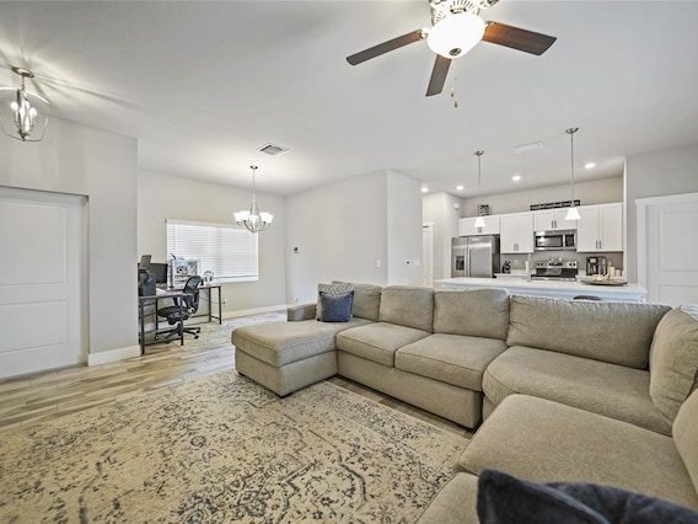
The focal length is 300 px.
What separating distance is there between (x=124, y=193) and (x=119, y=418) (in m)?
2.75

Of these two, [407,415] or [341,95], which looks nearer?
[407,415]

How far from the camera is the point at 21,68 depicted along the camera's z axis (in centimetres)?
252

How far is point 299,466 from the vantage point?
1792 millimetres

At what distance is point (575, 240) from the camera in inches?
227

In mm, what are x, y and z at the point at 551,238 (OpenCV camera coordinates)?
(4185, -495, 6026)

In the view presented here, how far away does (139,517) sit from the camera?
1.47 m

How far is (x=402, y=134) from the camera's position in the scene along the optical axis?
376 cm

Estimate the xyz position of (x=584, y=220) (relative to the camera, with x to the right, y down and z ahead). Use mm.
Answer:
(4586, -800, 5663)

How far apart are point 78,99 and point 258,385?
3.35m

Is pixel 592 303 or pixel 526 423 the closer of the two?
pixel 526 423

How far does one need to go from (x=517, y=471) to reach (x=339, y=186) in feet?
17.8

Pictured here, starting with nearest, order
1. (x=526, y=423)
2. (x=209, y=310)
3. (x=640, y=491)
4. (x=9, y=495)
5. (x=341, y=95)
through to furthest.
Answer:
(x=640, y=491), (x=526, y=423), (x=9, y=495), (x=341, y=95), (x=209, y=310)

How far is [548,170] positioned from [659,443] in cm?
520

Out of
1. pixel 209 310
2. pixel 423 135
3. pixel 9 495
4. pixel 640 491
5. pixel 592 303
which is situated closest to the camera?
pixel 640 491

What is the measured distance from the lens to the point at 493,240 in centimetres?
666

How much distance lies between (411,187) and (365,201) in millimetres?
973

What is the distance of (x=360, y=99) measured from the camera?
293cm

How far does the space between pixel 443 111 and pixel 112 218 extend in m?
4.11

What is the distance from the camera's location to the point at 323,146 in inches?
162

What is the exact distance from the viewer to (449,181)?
5.99 m

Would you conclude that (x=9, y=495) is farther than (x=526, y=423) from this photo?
Yes

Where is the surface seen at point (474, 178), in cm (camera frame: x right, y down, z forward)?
(250, -164, 579)
